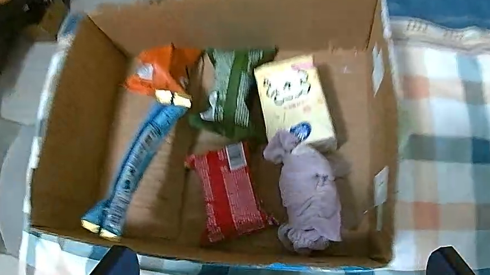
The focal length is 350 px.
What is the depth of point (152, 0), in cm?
32.8
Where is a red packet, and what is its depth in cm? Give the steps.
Position in the image: (228, 193)
Opposite edges: (216, 150), (240, 235)
Size in pixels = √((240 − 216)² + (235 − 150)²) = 88 px
Actual size ≈ 9.0 cm
Depth = focal length × actual size / size in pixels = 350 × 9.0 / 88 = 35.8 cm
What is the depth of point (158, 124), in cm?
33.3
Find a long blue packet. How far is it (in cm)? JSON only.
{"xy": [140, 162], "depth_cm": 31.5}
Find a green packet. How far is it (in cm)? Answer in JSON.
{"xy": [233, 91], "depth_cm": 34.6}
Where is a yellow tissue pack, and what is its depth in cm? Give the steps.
Position in the image: (296, 100)
Opposite edges: (263, 114), (326, 100)
Size in pixels = √((326 − 263)² + (114 − 100)²) = 65 px
Actual size ≈ 6.3 cm
Depth = focal length × actual size / size in pixels = 350 × 6.3 / 65 = 33.9 cm
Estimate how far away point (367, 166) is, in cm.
35.5
